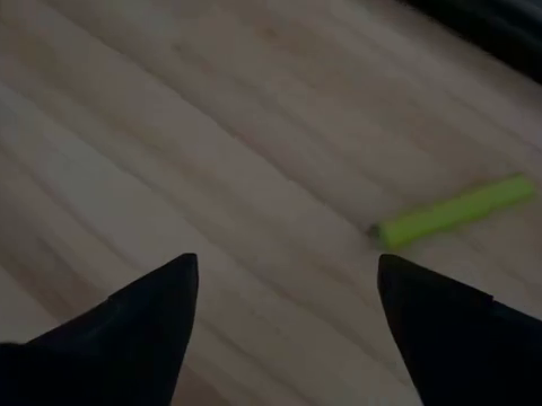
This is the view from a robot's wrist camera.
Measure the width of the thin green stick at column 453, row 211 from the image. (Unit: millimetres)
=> 15
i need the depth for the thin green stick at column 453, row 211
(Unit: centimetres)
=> 19.1
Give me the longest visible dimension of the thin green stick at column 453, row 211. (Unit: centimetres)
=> 9.1
